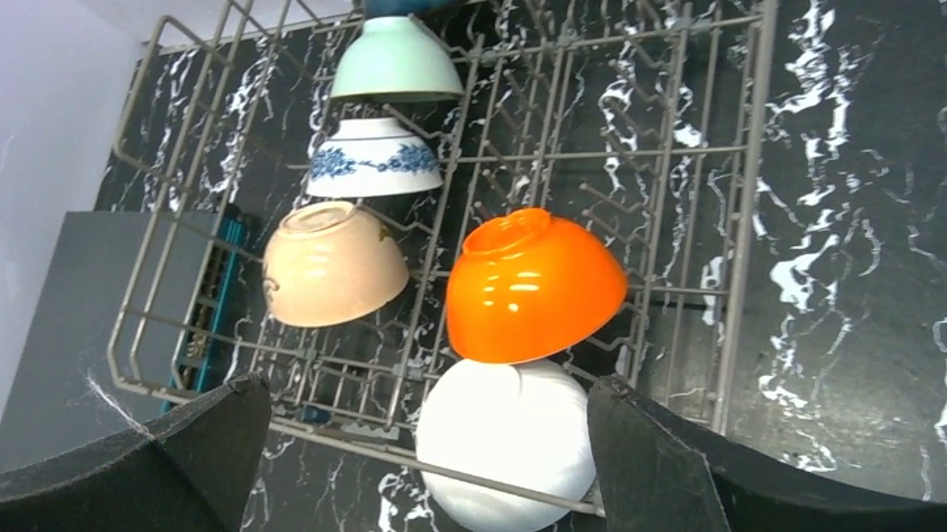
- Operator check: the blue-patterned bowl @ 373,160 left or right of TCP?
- For the blue-patterned bowl @ 373,160, it's left.
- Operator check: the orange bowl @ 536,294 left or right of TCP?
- For the orange bowl @ 536,294, it's right.
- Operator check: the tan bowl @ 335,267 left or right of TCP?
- For the tan bowl @ 335,267, it's left.
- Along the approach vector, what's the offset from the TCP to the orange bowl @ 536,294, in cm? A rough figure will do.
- That'd be 13 centimetres.
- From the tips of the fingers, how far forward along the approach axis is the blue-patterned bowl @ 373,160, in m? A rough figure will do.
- 0.30 metres or so.
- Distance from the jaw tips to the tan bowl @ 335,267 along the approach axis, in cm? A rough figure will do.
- It's 21 centimetres.
